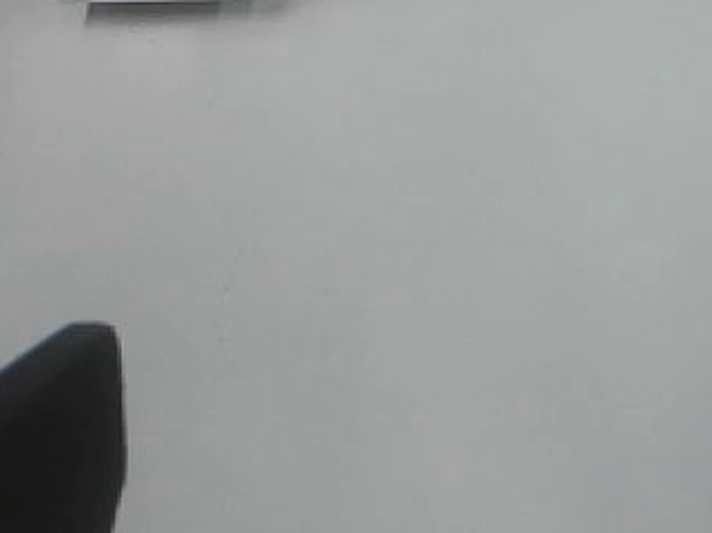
Q: Would the surface at (226, 49) be more than 100 cm from the camera in this shot? Answer yes or no.
A: No
Q: Would the surface at (25, 299) be more than 78 cm from the camera in this shot? Answer yes or no.
A: No
Q: Would the surface at (531, 49) be more than 40 cm from the camera in this shot? Answer yes or no.
A: Yes
Q: Would the surface at (653, 151) be more than 90 cm from the camera in this shot? Answer yes or no.
A: No
Q: Would the surface at (40, 58) be more than 100 cm from the camera in this shot? Answer yes or no.
A: No
